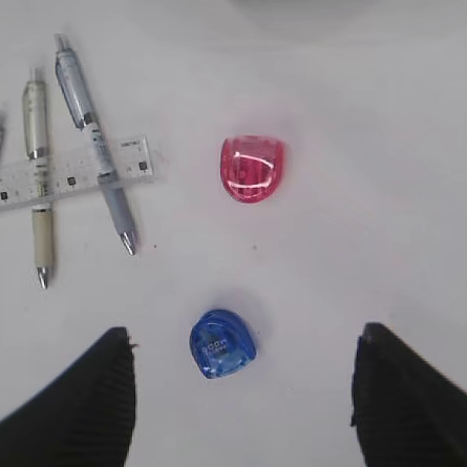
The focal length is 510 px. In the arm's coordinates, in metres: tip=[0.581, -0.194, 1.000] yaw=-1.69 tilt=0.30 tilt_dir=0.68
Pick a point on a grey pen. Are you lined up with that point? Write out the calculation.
Grey pen: at (67, 65)
Going straight down, the gripper lands at: (307, 201)
Offset right in the image ~ -0.156 m
Offset up in the image ~ 0.084 m
Image right, in the arm's axes = (cos(yaw), sin(yaw)) = (cos(-1.69), sin(-1.69)) = (-0.119, -0.993)
Image up, in the arm's axes = (-sin(yaw), cos(yaw)) = (0.993, -0.119)
Move = offset right * image right + offset up * image up = -0.156 * (-0.119, -0.993) + 0.084 * (0.993, -0.119) = (0.102, 0.145) m
New position = tip + move = (0.581, -0.194) + (0.102, 0.145) = (0.683, -0.049) m
Length of the move = sqrt(0.102**2 + 0.145**2) = 0.177 m
Lined up (within 0.02 m)? 0.177 >= 0.02, so no
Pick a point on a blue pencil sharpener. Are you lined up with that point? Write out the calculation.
Blue pencil sharpener: at (220, 341)
Going straight down, the gripper lands at: (307, 201)
Offset right in the image ~ -0.051 m
Offset up in the image ~ -0.088 m
Image right, in the arm's axes = (cos(yaw), sin(yaw)) = (cos(-1.69), sin(-1.69)) = (-0.119, -0.993)
Image up, in the arm's axes = (-sin(yaw), cos(yaw)) = (0.993, -0.119)
Move = offset right * image right + offset up * image up = -0.051 * (-0.119, -0.993) + (-0.088) * (0.993, -0.119) = (-0.081, 0.061) m
New position = tip + move = (0.581, -0.194) + (-0.081, 0.061) = (0.500, -0.133) m
Length of the move = sqrt((-0.081)**2 + 0.061**2) = 0.101 m
Lined up (within 0.02 m)? 0.101 >= 0.02, so no
